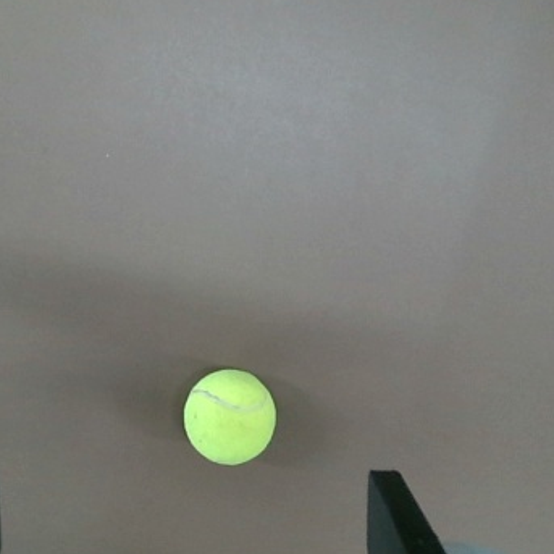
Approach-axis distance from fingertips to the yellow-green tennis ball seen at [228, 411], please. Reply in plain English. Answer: The remaining forward travel before the fingers are even with the yellow-green tennis ball seen at [228, 411] is 0.299 m.
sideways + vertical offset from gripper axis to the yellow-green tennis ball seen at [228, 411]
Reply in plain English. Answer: The alignment correction needed for the yellow-green tennis ball seen at [228, 411] in the tool frame is 0.013 m right and 0.089 m down.
